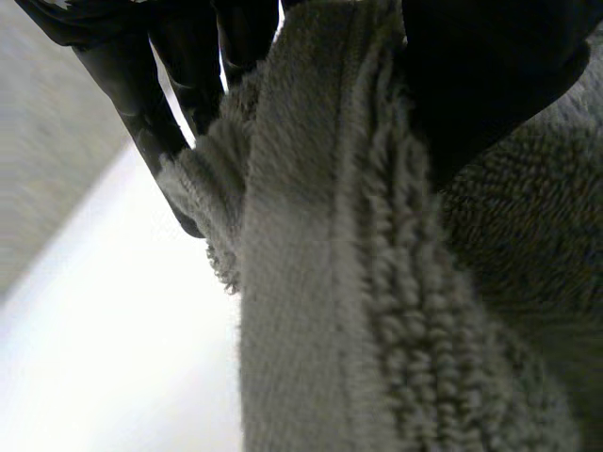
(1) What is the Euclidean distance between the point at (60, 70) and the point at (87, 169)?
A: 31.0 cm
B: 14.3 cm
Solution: B
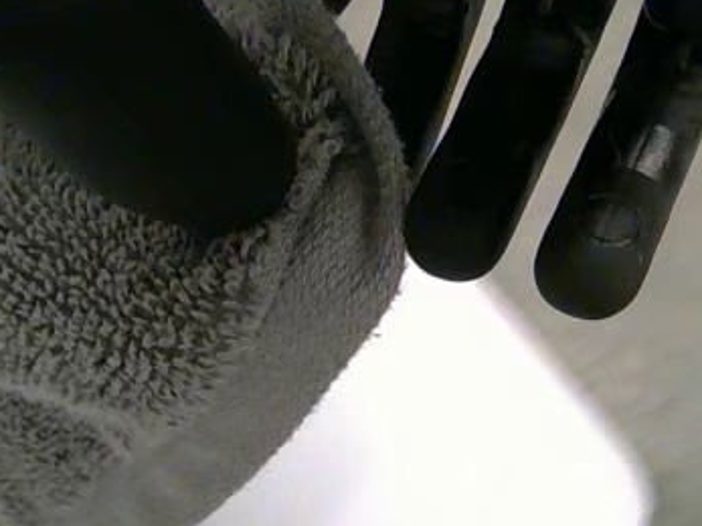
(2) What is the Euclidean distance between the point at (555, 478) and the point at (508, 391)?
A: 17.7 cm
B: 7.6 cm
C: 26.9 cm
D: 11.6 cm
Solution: B
